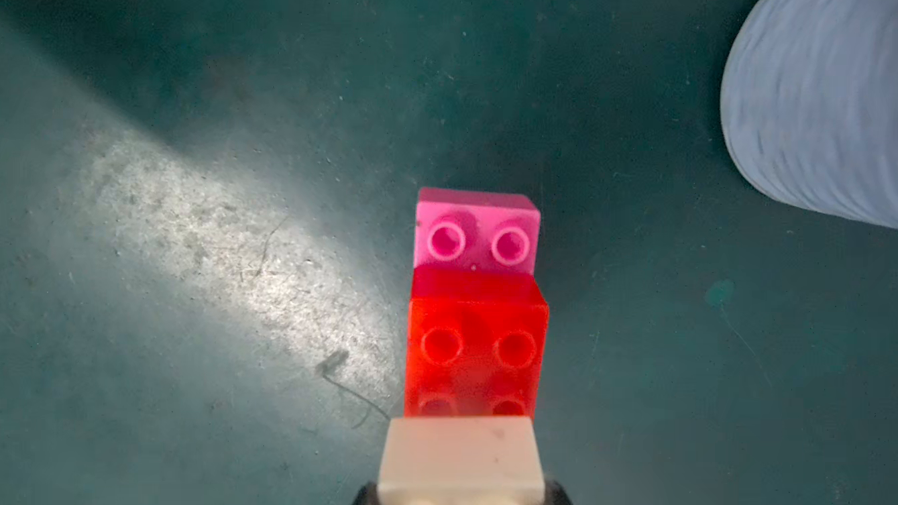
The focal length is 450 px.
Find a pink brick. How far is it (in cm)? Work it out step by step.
Pixel: (476, 231)
Opposite edges: (416, 226), (537, 235)
Size in the image = sqrt((537 - 416)^2 + (235 - 226)^2) = 121 px
True size: about 3.1 cm
Depth = focal length * true size / size in the image = 450 * 3.1 / 121 = 11.5 cm
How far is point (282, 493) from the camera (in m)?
0.258
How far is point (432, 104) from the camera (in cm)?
20.3
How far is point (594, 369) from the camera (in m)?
0.245
